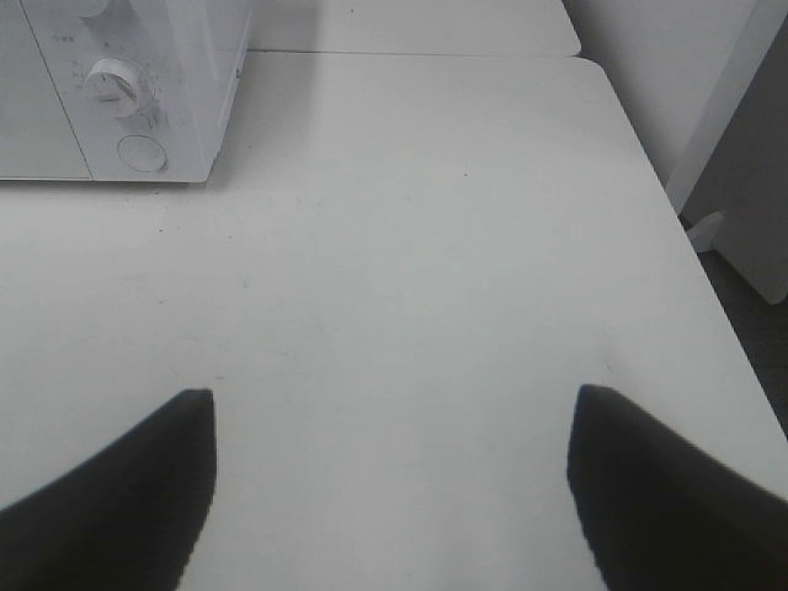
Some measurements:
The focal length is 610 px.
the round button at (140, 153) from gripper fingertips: 0.44 m.
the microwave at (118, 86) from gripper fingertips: 0.39 m.
